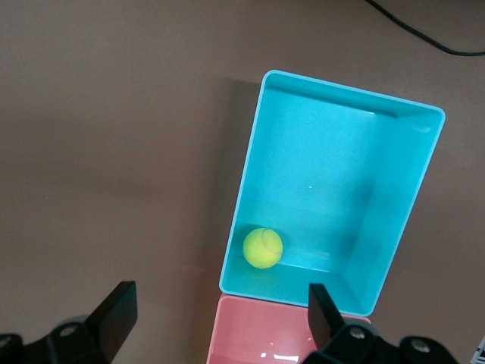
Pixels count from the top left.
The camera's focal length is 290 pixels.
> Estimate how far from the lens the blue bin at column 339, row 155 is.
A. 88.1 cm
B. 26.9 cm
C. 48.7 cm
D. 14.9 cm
C
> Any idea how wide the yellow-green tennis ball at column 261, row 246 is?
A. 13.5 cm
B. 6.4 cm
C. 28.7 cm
B
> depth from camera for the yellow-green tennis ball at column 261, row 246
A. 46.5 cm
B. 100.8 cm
A
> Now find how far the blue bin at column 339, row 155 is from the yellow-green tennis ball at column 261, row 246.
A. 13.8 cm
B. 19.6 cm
B
